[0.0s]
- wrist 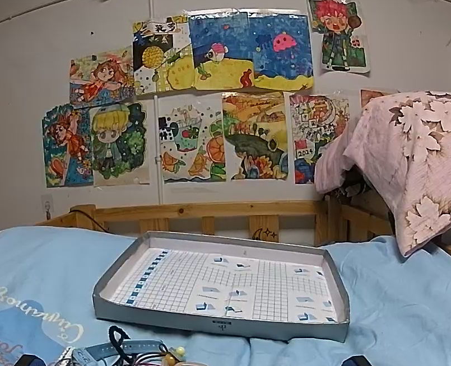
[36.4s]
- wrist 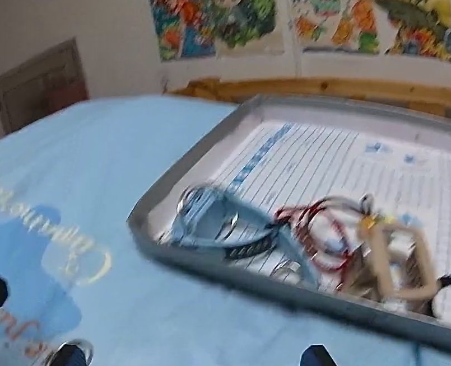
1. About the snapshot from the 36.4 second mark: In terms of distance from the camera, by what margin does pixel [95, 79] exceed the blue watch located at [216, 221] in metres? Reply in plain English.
Approximately 1.28 metres.
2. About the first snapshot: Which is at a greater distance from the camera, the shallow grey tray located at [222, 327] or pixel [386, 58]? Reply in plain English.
Pixel [386, 58] is the more distant one.
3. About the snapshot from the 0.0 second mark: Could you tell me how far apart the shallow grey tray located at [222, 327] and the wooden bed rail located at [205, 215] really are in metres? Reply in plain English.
Straight line: 0.99 metres.
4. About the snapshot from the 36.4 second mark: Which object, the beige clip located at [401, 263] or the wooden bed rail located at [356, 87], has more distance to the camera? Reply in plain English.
The wooden bed rail.
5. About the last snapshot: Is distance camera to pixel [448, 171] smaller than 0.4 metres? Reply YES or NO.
YES
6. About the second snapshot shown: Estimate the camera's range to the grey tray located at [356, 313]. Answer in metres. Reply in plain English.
I'd say 0.17 metres.
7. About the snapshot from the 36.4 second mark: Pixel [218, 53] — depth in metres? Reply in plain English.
1.23 metres.
